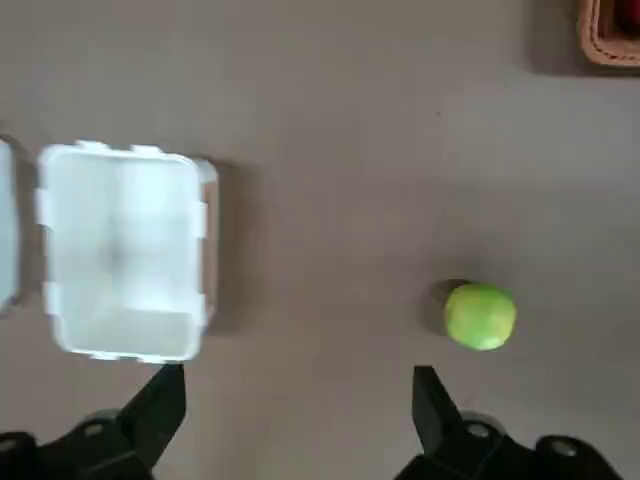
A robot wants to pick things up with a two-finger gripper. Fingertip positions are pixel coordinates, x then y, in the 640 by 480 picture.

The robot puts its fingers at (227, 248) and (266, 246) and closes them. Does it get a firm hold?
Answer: No

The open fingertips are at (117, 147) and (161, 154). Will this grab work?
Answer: No

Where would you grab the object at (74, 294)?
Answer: [[184, 263], [223, 260]]

